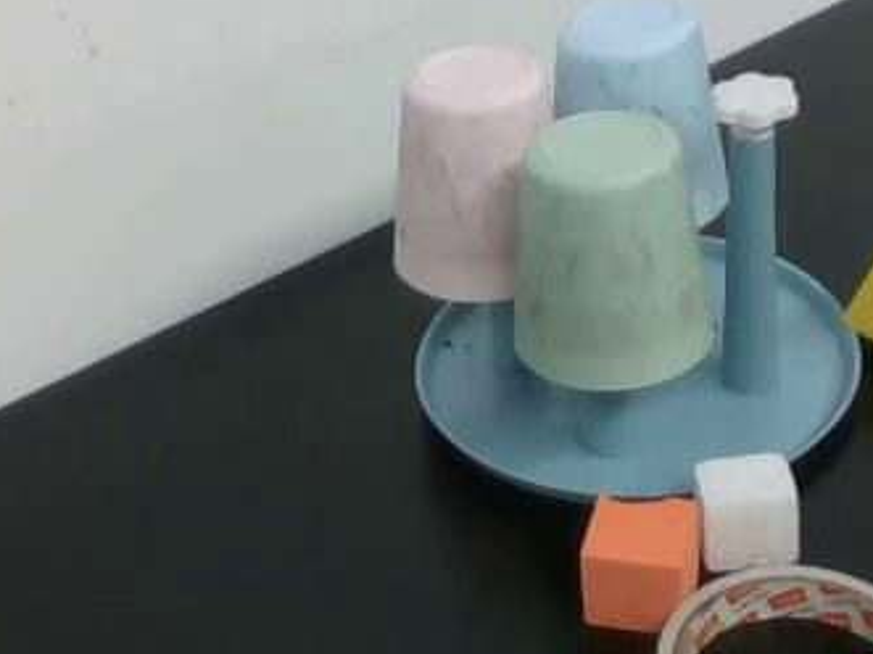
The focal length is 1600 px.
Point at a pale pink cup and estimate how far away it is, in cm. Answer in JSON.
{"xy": [478, 101], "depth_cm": 63.9}
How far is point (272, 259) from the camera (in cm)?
82.2
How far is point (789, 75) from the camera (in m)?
0.951
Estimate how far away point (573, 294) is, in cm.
59.2
